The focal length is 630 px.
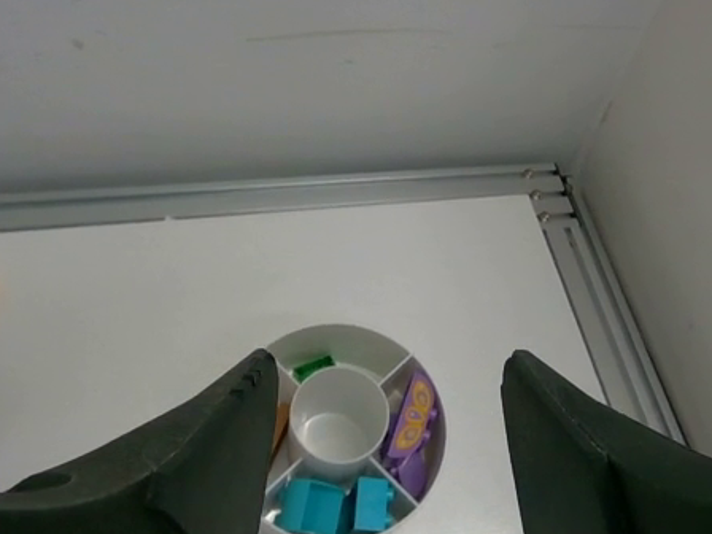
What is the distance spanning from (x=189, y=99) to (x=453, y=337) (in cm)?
31.4

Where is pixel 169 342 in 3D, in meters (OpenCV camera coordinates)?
(-0.153, 0.062, 0.526)

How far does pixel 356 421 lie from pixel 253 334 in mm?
157

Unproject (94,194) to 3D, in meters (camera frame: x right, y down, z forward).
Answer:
(-0.249, -0.069, 0.611)

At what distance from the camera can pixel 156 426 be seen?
0.322 feet

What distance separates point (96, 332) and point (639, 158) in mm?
535

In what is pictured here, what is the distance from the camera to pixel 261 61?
0.537m

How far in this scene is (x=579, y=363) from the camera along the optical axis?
0.552 m

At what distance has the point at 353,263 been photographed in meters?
0.583

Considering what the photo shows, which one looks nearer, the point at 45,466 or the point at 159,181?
the point at 45,466

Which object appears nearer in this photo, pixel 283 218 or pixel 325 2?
pixel 325 2

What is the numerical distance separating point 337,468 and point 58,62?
38.3 centimetres

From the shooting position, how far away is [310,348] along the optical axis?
18.22 inches

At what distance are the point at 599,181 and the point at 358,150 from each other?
0.279 metres

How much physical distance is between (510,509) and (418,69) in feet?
1.272

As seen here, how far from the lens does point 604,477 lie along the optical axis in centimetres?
7.5

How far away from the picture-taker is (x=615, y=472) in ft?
0.242

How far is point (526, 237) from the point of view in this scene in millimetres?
619

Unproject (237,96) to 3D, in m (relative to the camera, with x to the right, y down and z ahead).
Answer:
(-0.105, -0.153, 0.565)

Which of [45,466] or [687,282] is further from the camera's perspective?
[687,282]

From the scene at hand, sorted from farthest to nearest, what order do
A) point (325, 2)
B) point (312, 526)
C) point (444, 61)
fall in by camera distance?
point (444, 61) → point (325, 2) → point (312, 526)

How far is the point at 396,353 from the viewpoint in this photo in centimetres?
44.9

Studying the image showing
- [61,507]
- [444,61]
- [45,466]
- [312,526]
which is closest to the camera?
[61,507]
